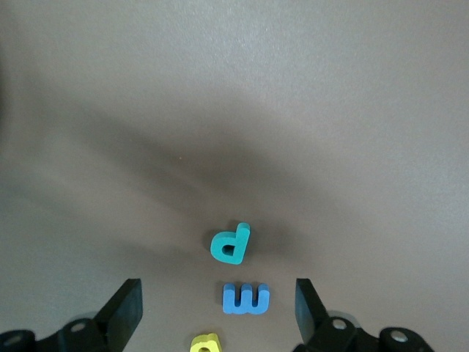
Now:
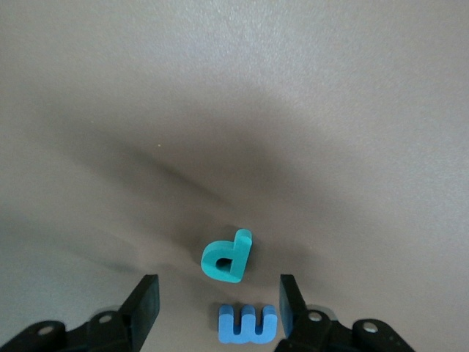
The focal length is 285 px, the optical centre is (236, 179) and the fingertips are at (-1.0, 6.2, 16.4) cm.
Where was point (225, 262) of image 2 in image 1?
[229, 248]
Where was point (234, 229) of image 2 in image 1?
[236, 222]
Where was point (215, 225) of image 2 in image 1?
[221, 219]
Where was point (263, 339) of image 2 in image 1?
[258, 311]
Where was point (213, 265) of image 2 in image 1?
[220, 250]
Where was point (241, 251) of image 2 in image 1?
[241, 240]
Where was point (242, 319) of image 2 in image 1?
[242, 294]
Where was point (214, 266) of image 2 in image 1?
[220, 251]
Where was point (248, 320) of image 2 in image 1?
[246, 295]
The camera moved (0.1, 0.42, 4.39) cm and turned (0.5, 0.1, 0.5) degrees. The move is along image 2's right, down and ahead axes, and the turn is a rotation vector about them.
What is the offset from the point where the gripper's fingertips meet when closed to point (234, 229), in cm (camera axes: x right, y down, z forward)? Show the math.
Same point in image 1: (236, 222)
Lens distortion: small
Corrected for the turn = (236, 222) rotated by (-0.5, -0.1, -0.5) degrees = (236, 225)
Parallax in y = 225 - 229 = -4 px, too small to triangulate
Depth by eye ~ 16.2 cm
Right of the camera = (x - centre x) * depth / focal length = (234 - 236) * 16.2 / 285 = -0.1 cm
Down from the camera = (y - centre y) * depth / focal length = (229 - 179) * 16.2 / 285 = 2.8 cm
Offset = (right, down, depth) - fingertips = (-0.1, 2.8, 16.2) - (-1.0, 6.2, 16.4) = (0.9, -3.4, -0.2) cm
Between the fingers? no
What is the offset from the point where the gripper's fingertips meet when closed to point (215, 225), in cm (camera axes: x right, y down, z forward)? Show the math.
Same point in image 1: (221, 219)
Lens distortion: small
Corrected for the turn = (221, 219) rotated by (-0.5, -0.1, -0.5) degrees = (221, 222)
Parallax in x = 221 - 215 = 6 px, too small to triangulate
Depth by eye ~ 16.1 cm
Right of the camera = (x - centre x) * depth / focal length = (215 - 236) * 16.1 / 285 = -1.2 cm
Down from the camera = (y - centre y) * depth / focal length = (225 - 179) * 16.1 / 285 = 2.6 cm
Offset = (right, down, depth) - fingertips = (-1.2, 2.6, 16.1) - (-1.0, 6.2, 16.4) = (-0.2, -3.6, -0.3) cm
Between the fingers? no
